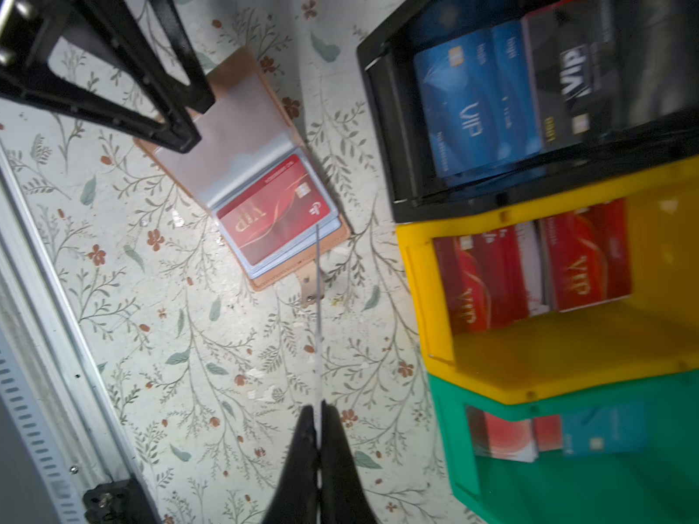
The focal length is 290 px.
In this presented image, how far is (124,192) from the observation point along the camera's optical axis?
0.833ft

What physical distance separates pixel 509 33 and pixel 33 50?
26.3 cm

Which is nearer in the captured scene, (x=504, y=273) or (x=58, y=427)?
(x=504, y=273)

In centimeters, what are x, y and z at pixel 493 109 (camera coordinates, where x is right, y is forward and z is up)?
(10.2, 22.1, 10.3)

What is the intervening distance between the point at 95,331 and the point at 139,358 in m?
0.052

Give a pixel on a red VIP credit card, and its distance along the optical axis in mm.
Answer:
(275, 213), 247 mm

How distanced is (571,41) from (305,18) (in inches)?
7.49

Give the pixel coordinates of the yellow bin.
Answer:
(688, 271)

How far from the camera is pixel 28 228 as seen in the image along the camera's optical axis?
0.261 m

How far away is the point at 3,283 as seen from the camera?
0.273m

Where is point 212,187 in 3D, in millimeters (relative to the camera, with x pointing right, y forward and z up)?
(-116, 238, 58)

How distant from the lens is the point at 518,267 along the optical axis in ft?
0.840

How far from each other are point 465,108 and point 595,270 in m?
0.155

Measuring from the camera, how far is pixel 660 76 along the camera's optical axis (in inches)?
7.98

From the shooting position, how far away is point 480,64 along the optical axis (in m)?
0.215

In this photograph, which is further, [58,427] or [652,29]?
[58,427]

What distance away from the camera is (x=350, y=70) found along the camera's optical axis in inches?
9.17

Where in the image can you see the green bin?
(688,477)

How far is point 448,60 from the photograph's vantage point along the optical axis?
8.42 inches

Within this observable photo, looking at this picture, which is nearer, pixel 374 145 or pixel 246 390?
pixel 374 145

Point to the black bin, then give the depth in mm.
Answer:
[393,180], 219 mm
